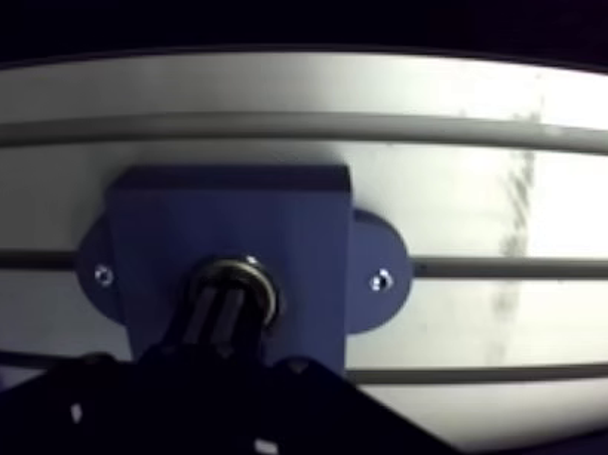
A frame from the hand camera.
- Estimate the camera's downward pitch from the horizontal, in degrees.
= 66
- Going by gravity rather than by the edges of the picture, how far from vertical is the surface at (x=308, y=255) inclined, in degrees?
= 89
